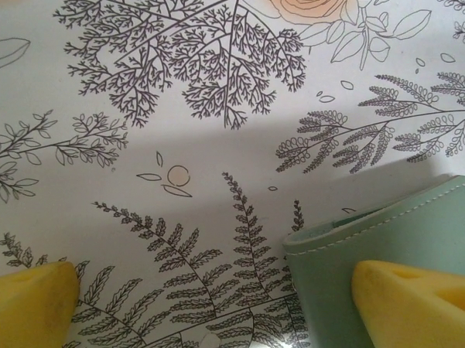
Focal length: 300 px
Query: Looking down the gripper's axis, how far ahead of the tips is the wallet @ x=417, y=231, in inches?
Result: 0.4 inches
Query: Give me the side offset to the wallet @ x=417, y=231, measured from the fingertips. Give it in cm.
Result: 6.4 centimeters to the right
